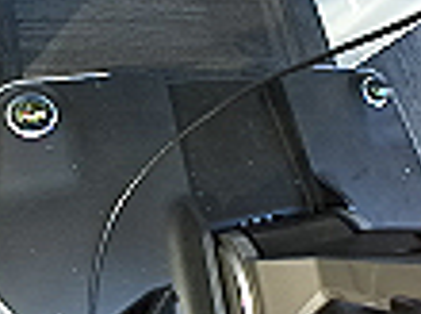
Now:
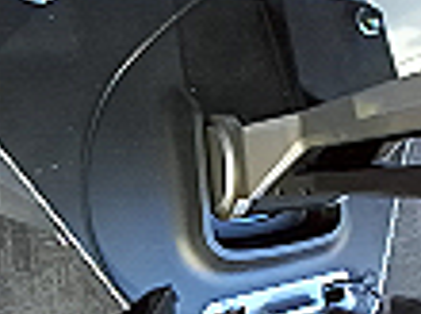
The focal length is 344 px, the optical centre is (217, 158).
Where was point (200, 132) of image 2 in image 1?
[212, 253]
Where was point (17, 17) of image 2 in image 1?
[14, 155]
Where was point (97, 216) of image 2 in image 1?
out of view
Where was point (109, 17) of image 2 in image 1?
[108, 137]
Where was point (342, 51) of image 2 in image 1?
[352, 128]
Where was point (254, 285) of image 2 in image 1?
out of view
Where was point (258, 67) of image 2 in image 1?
[266, 157]
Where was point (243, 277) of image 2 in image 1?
out of view
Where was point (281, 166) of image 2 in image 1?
out of view
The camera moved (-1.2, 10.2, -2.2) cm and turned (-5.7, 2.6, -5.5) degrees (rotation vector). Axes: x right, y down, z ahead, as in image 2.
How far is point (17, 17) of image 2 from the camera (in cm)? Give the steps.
Same point in image 1: (14, 155)
Lens distortion: small
Without the rotation = (14, 155) rotated by (5.7, -2.6, 5.5) degrees = (-7, 99)
Parallax in y = 99 − 17 = 82 px
Pixels from centre = 99 − 158 = -59 px
Depth = (focal length × move down − pixels from centre × move ahead) / parallax = (344 × 10.2 − (-59) × (-2.2)) / 82 = (3508.8 − 129.8) / 82 = 3379 / 82 = 41.2 cm
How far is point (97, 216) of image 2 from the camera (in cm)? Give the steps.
Same point in image 1: out of view, so can't triangulate
Estimated depth ≈ 39.7 cm
